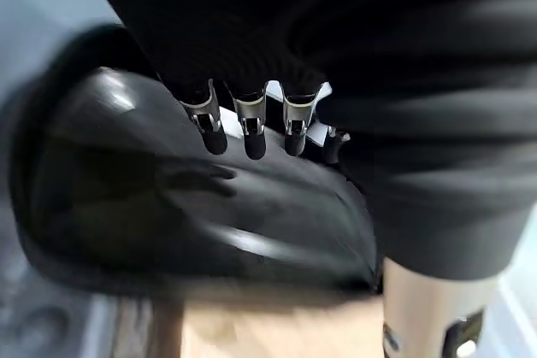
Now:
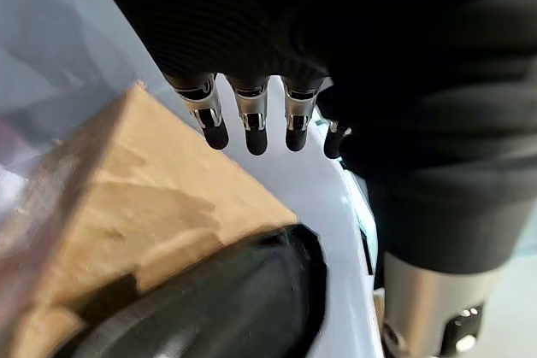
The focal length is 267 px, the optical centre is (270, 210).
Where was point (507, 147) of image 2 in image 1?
on the gripper
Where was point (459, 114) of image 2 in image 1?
on the gripper
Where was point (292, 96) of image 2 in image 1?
on the gripper
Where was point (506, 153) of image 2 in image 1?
on the gripper
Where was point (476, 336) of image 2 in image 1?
on the gripper
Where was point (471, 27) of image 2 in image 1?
on the gripper
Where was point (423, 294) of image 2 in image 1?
on the gripper
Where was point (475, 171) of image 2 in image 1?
on the gripper
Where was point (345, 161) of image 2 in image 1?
on the gripper
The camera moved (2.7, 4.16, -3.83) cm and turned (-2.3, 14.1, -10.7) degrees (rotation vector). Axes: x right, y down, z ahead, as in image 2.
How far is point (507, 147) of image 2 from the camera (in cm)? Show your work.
In image 1: it moves with the camera, so can't triangulate
Estimated depth: about 4.8 cm
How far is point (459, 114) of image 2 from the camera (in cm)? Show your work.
In image 1: it moves with the camera, so can't triangulate
Estimated depth: about 4.7 cm
